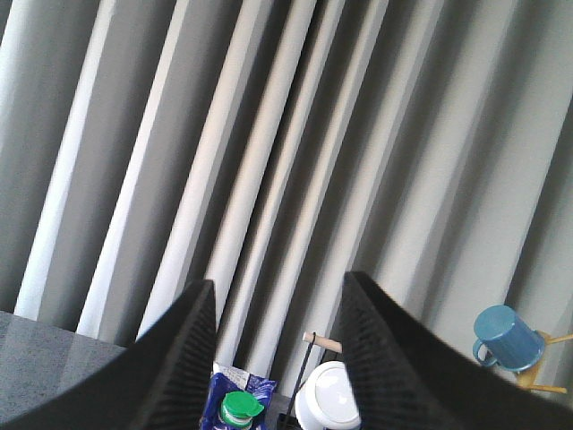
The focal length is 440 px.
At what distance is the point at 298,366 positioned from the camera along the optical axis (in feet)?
2.777

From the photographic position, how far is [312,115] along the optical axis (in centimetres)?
82.2

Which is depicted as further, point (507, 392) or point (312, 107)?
point (312, 107)

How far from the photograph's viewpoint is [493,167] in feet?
2.746

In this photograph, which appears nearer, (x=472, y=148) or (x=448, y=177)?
(x=448, y=177)

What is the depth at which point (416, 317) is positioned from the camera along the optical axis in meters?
0.881

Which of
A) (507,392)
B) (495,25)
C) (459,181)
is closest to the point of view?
(507,392)

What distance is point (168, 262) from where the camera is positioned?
81.7cm

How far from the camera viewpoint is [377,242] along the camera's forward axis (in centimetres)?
85.6

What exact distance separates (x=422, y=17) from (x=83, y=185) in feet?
2.203

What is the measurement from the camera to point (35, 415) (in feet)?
0.210

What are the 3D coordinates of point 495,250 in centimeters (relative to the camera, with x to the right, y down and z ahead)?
(39.4, 10.4, 83.4)

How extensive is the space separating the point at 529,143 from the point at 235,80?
0.546 m

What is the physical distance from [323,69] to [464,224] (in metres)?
0.404

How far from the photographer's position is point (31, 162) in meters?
0.825

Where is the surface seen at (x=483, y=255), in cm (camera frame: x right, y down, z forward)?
(37.6, 11.6, 84.4)

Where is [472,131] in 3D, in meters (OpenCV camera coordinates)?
(0.333, -0.115, 0.794)

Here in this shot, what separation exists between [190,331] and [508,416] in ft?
0.193

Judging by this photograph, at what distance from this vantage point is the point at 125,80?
805mm

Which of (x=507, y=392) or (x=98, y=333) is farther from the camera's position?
(x=98, y=333)

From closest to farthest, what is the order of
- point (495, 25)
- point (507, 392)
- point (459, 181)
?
point (507, 392) → point (495, 25) → point (459, 181)

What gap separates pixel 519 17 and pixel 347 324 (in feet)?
2.874

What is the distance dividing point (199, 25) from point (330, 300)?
55.8 centimetres
